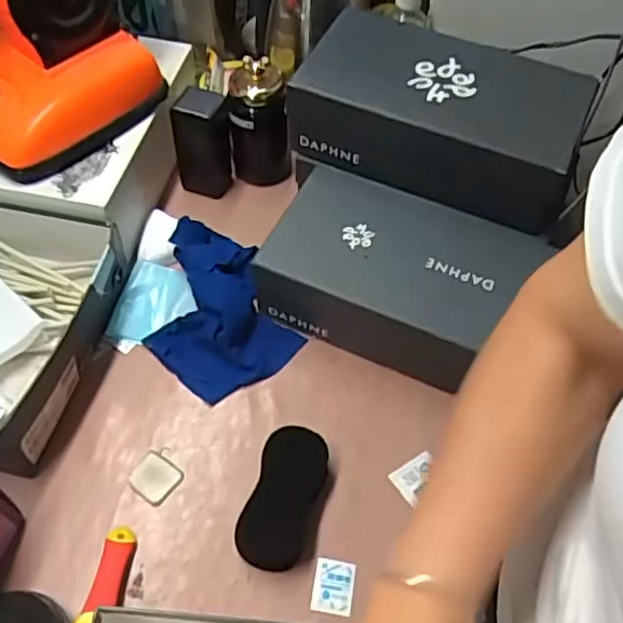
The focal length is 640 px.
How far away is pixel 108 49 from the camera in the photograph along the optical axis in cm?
70.5

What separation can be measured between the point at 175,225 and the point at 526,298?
1.611 feet

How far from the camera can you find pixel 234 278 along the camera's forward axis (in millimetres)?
721

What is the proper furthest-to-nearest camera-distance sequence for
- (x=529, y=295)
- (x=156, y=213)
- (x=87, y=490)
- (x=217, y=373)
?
(x=156, y=213) → (x=217, y=373) → (x=87, y=490) → (x=529, y=295)

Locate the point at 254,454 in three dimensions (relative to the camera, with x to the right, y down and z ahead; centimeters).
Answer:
(-5.7, 14.3, 63.9)

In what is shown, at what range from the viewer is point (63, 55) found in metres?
0.669

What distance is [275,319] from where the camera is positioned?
0.717 m

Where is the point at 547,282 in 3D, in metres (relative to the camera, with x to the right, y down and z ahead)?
(0.137, -0.017, 0.372)

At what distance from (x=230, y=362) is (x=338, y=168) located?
24.9cm

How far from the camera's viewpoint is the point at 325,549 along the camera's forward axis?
58.6cm

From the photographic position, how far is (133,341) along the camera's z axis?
27.44 inches

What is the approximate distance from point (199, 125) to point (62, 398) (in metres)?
0.348

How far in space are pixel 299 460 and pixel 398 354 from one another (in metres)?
0.151

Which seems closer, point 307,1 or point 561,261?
point 561,261

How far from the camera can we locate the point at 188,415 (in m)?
0.660

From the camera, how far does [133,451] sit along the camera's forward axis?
637 mm

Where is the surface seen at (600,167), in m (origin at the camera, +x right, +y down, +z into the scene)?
(0.148, -0.073, 0.329)

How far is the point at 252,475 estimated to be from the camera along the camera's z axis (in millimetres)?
629

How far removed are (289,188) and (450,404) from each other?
1.157 feet

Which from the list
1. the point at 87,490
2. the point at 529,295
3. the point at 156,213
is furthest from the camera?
the point at 156,213

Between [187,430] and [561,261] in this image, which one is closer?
[561,261]

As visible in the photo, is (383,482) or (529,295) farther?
(383,482)

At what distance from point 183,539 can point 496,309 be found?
37.0 cm
